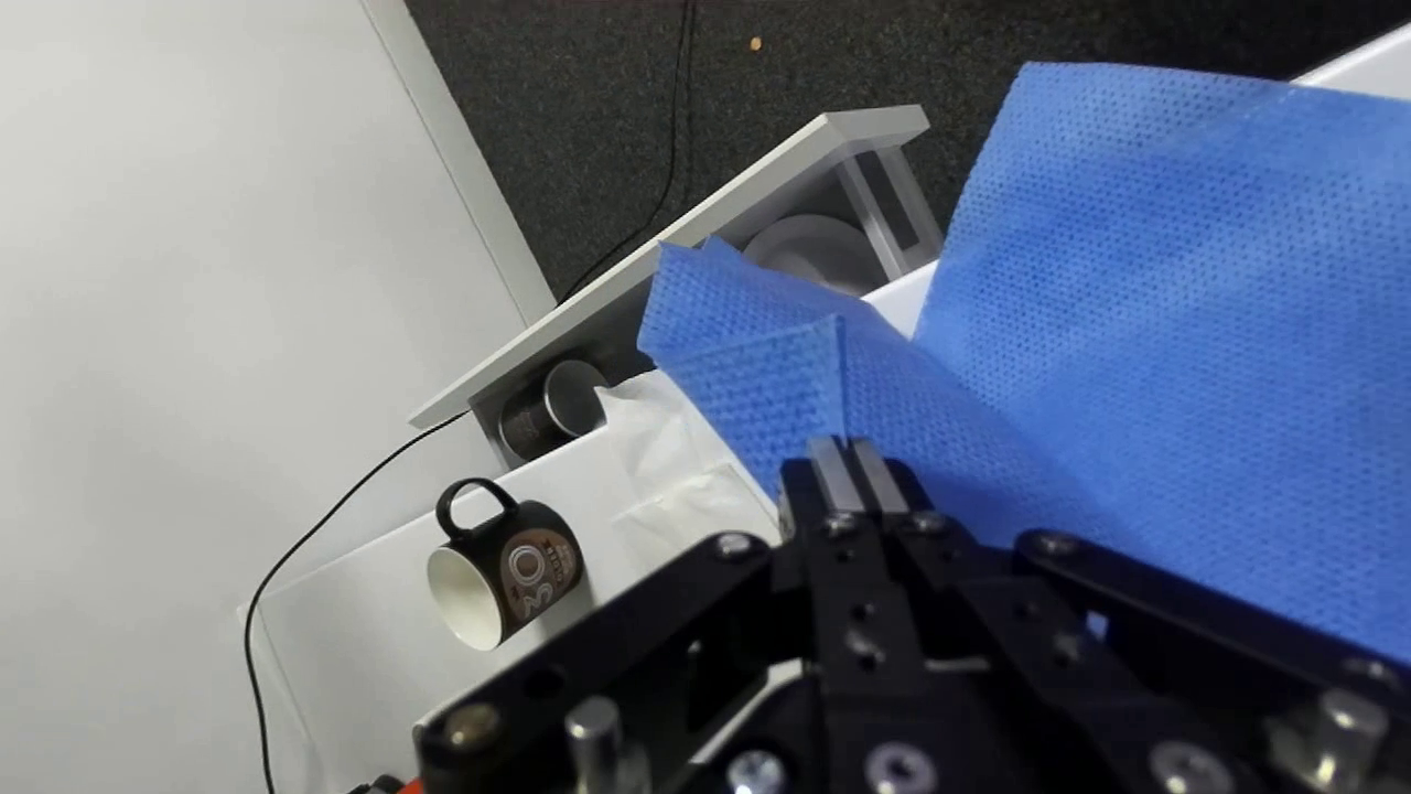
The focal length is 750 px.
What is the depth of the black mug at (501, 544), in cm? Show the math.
Physical span ≈ 11.3 cm
Opposite edges: (433, 595), (551, 509)
Span in the image = sqrt((551 - 433)^2 + (595 - 509)^2) = 146 px
Depth = focal length * physical span / span in the image = 750 * 11.3 / 146 = 58.0 cm
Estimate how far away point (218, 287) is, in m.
1.311
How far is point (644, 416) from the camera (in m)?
0.524
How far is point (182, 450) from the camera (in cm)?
119.8
